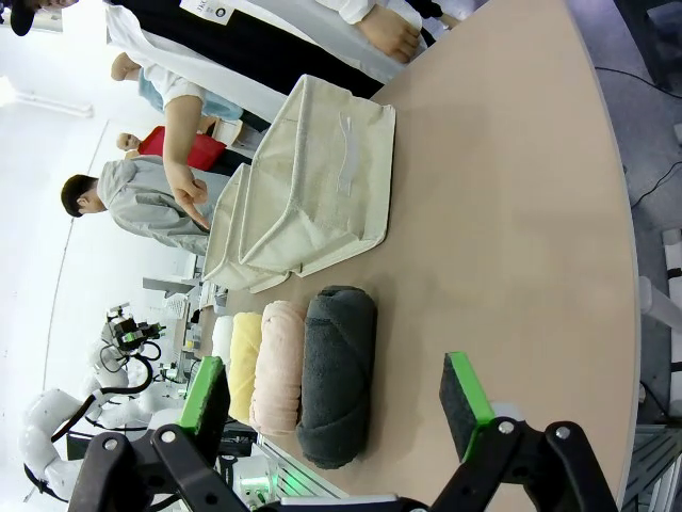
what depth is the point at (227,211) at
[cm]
~96.6 centimeters.
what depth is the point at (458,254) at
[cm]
~36.5 centimeters.
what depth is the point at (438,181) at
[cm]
~41.6 centimeters.
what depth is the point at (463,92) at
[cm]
~40.6 centimeters.
